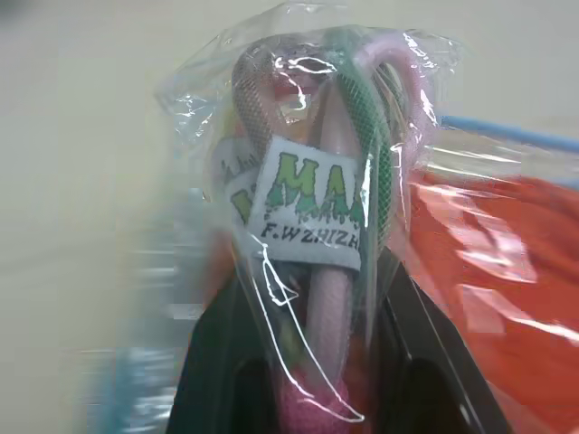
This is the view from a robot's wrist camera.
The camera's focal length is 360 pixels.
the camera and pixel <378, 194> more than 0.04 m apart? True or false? true
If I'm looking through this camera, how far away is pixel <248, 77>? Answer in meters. 0.083
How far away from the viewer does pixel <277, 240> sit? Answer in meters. 0.063
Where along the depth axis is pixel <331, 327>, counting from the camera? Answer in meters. 0.062
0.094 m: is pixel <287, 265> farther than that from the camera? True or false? false
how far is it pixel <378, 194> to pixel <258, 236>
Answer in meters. 0.024
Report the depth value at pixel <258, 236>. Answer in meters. 0.063
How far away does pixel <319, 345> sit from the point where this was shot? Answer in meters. 0.062
